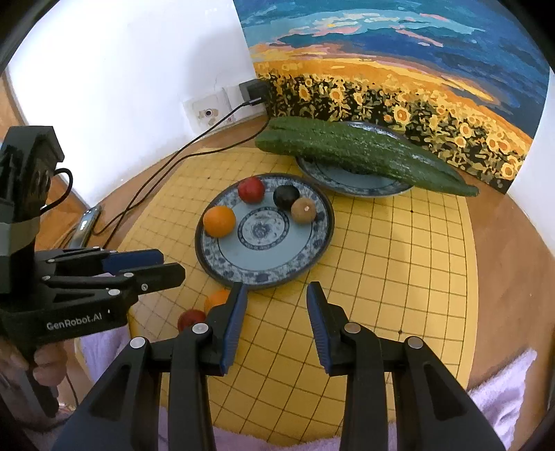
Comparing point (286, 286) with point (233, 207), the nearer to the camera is point (286, 286).
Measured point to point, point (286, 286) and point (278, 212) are 9 cm apart.
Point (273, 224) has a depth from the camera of 23 cm.
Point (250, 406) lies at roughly 13 cm from the camera.
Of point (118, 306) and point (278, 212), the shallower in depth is point (118, 306).
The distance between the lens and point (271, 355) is 15 cm.
